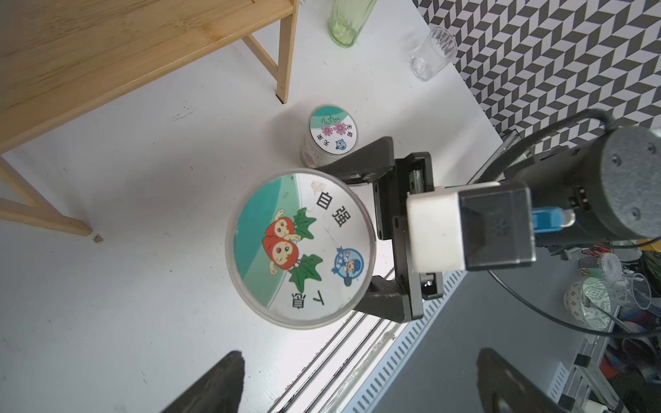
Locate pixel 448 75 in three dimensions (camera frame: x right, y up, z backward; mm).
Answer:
(306, 314, -609)

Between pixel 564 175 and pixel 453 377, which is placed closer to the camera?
pixel 564 175

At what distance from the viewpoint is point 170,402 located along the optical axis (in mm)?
323

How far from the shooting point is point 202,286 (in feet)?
1.187

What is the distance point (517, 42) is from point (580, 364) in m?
0.759

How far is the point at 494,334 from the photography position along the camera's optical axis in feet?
1.595

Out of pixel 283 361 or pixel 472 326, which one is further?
pixel 472 326

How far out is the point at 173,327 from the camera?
0.342 metres

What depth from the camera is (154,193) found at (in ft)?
1.213

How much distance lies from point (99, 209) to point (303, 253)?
360 mm

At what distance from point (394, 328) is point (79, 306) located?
18.06 inches

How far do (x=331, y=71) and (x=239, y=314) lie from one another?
1.511ft

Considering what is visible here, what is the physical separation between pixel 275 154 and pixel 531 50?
0.599 meters

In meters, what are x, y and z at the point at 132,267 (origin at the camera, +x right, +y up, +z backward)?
(-0.269, -0.080, -0.344)

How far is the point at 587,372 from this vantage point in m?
0.520

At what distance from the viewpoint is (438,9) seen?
61.8cm

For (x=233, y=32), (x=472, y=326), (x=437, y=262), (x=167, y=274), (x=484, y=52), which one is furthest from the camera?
(x=484, y=52)

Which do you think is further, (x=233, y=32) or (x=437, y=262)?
(x=233, y=32)

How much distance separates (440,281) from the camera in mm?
162

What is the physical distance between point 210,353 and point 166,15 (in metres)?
0.382

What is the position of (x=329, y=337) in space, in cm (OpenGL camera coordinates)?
(0.0, -21.1, -39.9)

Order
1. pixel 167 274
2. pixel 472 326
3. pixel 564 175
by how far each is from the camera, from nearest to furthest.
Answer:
pixel 564 175 < pixel 167 274 < pixel 472 326

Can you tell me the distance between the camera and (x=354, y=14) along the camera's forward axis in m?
0.471
